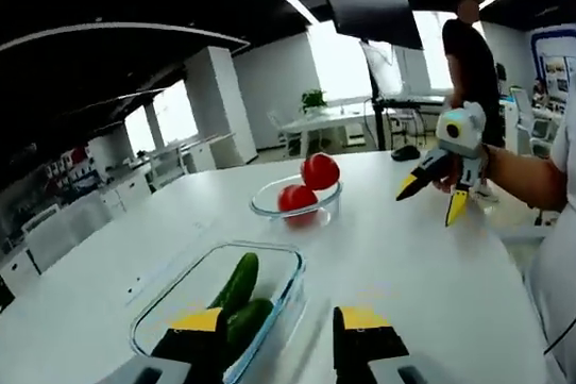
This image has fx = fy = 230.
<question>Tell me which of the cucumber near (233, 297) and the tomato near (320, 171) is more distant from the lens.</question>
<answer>tomato</answer>
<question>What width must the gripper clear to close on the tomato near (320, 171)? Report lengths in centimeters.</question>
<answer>6.6</answer>
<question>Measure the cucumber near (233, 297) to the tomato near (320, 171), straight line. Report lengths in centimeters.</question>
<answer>24.2</answer>
